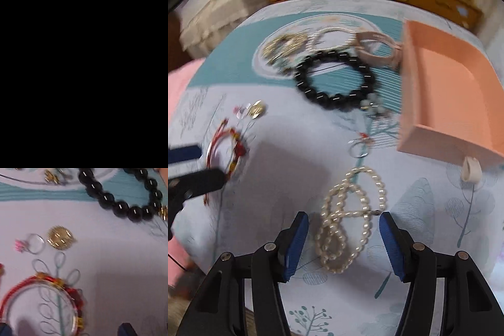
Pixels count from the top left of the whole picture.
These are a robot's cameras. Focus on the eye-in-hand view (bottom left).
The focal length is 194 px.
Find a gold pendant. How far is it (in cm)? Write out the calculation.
Position in the image: (60, 236)
Edge pixels: (50, 229), (70, 247)
Size in pixels = √((70 - 50)² + (247 - 229)²) = 27 px
Real size ≈ 2.2 cm
Depth = focal length · real size / size in pixels = 194 · 2.2 / 27 = 15.8 cm
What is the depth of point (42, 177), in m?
0.166
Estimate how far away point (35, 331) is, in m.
0.140
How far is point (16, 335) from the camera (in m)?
0.136
